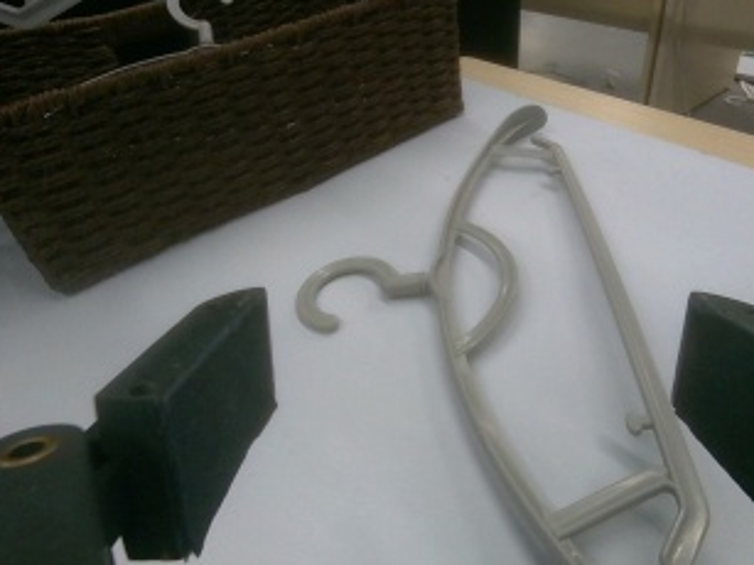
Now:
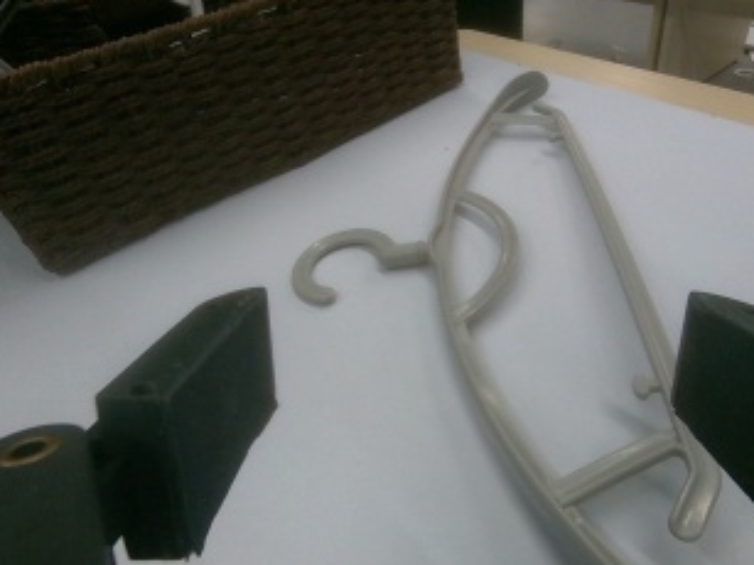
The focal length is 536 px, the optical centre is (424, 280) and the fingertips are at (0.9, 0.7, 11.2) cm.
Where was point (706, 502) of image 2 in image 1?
[695, 536]
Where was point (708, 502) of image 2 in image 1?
[698, 536]
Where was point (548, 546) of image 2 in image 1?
out of view
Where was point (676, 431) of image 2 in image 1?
[667, 467]
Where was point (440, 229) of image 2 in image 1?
[442, 260]
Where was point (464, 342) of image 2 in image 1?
[464, 373]
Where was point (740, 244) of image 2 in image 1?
[731, 283]
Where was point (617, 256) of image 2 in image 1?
[613, 293]
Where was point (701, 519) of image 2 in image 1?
[690, 554]
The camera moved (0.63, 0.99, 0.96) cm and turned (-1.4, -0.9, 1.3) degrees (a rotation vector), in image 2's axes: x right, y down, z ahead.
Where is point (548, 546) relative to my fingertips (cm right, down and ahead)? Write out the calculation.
In image 1: out of view, so can't triangulate
Depth by eye ≈ 19.0 cm
Right of the camera = (x - centre x) × depth / focal length = (548 - 424) × 19.0 / 536 = 4.4 cm
Down from the camera = (y - centre y) × depth / focal length = (546 - 280) × 19.0 / 536 = 9.4 cm
Offset = (right, down, depth) - fingertips = (4.4, 9.4, 19.0) - (0.9, 0.7, 11.2) = (3.5, 8.7, 7.8) cm
Is that point where the fingertips would close? no
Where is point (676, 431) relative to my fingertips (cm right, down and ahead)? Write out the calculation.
In image 1: (667, 467)
Lens distortion: small, but there's too little parallax to triangulate reliably
Depth by eye ≈ 20.2 cm
Right of the camera = (x - centre x) × depth / focal length = (676 - 424) × 20.2 / 536 = 9.5 cm
Down from the camera = (y - centre y) × depth / focal length = (431 - 280) × 20.2 / 536 = 5.7 cm
Offset = (right, down, depth) - fingertips = (9.5, 5.7, 20.2) - (0.9, 0.7, 11.2) = (8.6, 5.0, 9.0) cm
Is that point where the fingertips would close? no
